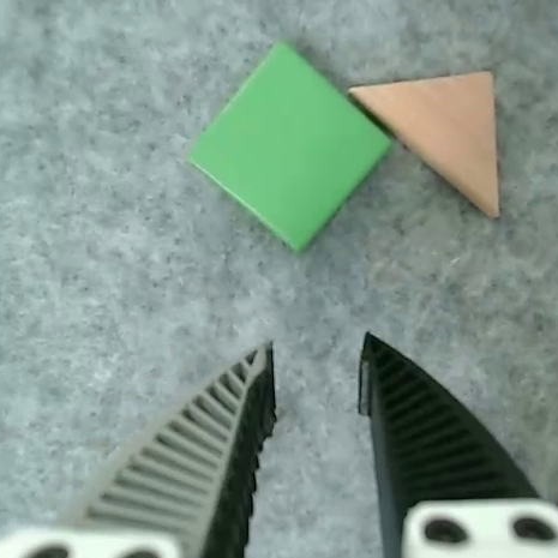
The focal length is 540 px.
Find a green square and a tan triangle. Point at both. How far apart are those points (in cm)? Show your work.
Green square: pixel (291, 147), depth ≈ 12.7 cm
Tan triangle: pixel (443, 117), depth ≈ 13.0 cm
Offset across the image ≈ 3.7 cm
Depth offset = 13.0 - 12.7 = 0.3 cm
Straight-line distance = √(offset across the image² + depth offset²) = √(3.7² + 0.3²) = 3.7 cm
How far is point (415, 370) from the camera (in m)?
0.116
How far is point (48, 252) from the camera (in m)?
0.137
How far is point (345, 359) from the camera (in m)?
0.148
